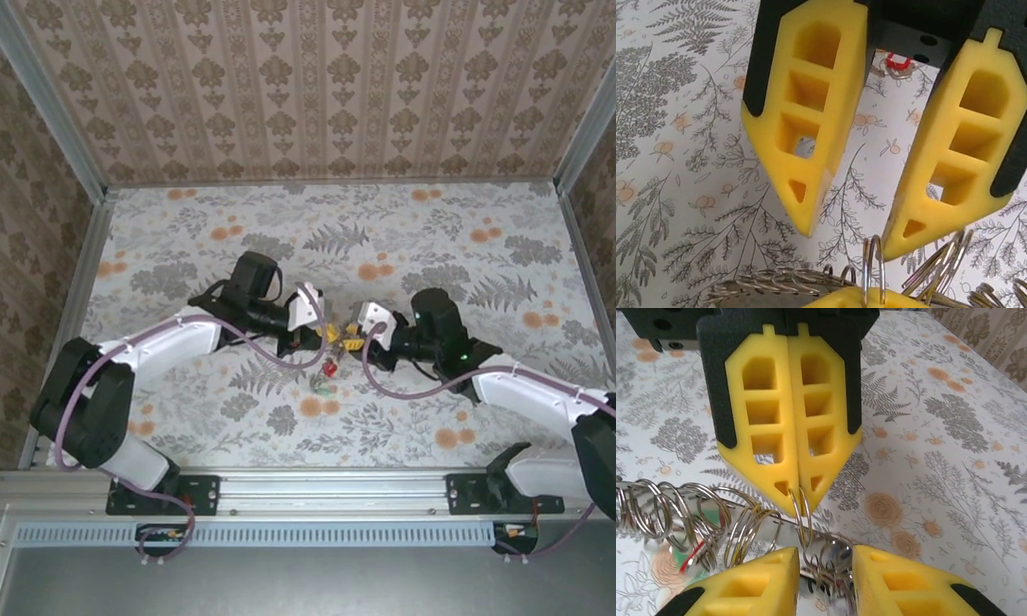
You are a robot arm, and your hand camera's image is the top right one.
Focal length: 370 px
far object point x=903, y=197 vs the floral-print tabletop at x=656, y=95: the floral-print tabletop at x=656, y=95
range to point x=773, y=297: 14.4 cm
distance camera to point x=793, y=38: 9.3 cm
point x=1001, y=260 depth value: 23.0 cm
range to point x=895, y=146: 29.5 cm
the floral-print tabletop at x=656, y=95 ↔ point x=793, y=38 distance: 30.2 cm
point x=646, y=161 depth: 30.8 cm
